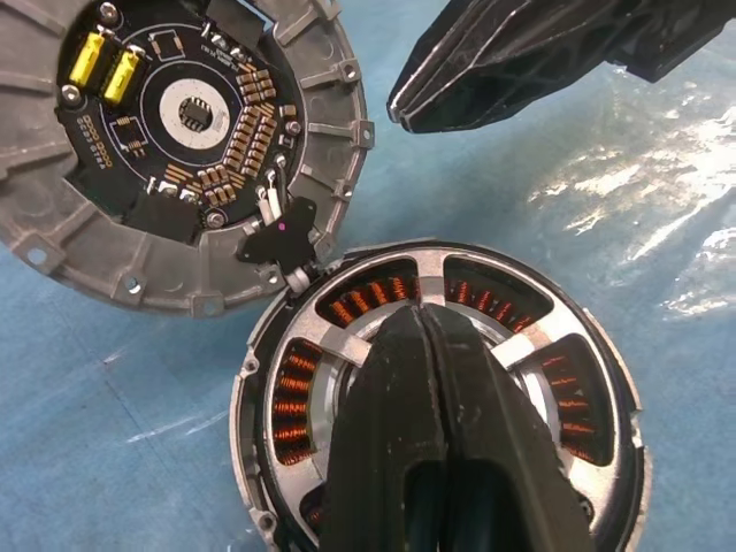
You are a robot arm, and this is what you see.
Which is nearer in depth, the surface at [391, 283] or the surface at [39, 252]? The surface at [39, 252] is closer to the camera.
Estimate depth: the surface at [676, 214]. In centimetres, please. Roughly 20.2 cm from the viewpoint.
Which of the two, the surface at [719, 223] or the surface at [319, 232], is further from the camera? The surface at [719, 223].
